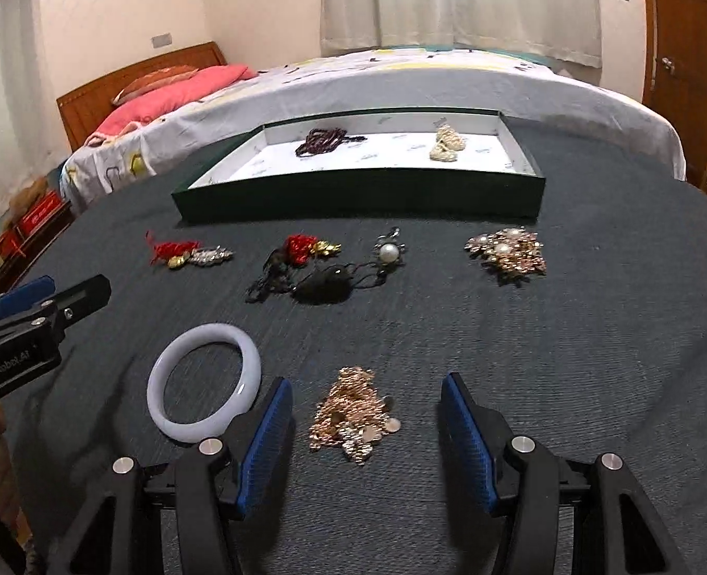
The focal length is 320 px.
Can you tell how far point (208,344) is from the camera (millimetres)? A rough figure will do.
167 millimeters
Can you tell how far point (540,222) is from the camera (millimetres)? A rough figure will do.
205 millimeters
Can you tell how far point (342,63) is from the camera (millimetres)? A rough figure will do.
974 millimeters
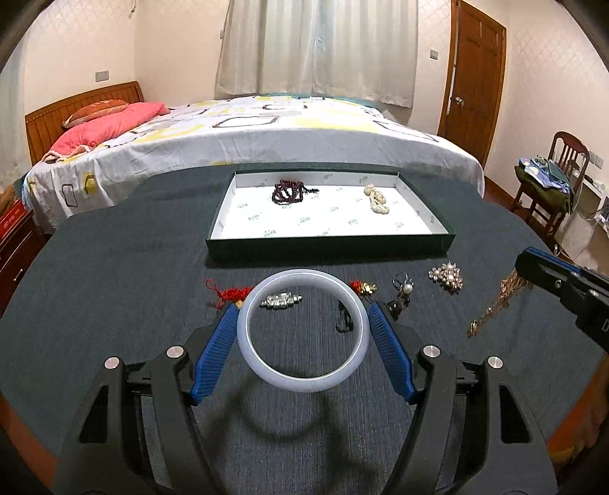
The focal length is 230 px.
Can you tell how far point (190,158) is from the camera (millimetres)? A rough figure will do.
572 millimeters
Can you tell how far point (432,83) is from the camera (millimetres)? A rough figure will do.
1530 millimeters
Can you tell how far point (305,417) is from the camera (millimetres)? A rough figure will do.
145 millimeters
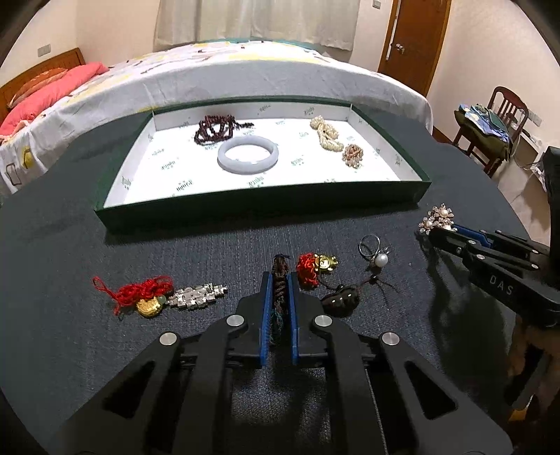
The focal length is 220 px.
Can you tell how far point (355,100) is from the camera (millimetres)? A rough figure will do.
474 millimeters
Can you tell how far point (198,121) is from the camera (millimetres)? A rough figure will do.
283 millimeters
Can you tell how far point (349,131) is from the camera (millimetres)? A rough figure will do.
311 millimeters
